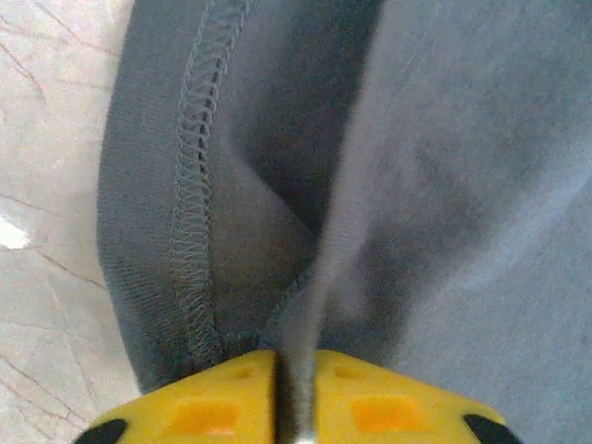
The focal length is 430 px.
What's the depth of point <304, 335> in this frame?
About 0.086 m

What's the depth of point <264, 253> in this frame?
About 0.087 m

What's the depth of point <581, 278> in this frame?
About 0.105 m

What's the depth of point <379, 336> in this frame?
About 0.096 m

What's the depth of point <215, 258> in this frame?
About 0.085 m

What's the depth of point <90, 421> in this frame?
About 0.095 m

